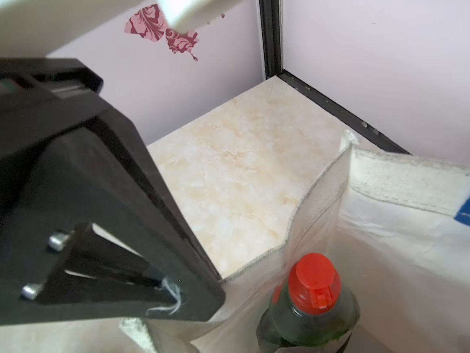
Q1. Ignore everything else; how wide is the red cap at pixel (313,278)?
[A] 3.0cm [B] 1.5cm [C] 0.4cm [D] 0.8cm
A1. [A] 3.0cm

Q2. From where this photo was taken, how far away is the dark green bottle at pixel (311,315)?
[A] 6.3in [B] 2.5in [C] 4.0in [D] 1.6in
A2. [A] 6.3in

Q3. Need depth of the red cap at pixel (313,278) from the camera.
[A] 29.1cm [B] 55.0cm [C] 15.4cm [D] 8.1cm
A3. [C] 15.4cm

